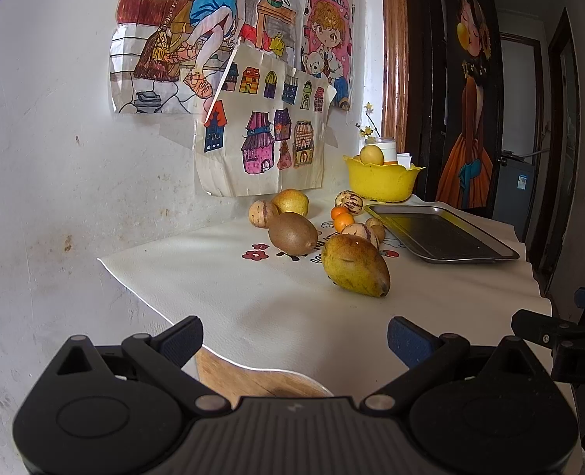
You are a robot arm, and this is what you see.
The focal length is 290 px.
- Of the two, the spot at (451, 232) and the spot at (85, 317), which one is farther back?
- The spot at (451, 232).
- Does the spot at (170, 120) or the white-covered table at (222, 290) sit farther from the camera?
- The spot at (170, 120).
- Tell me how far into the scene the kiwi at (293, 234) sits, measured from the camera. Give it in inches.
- Roughly 13.5 inches.
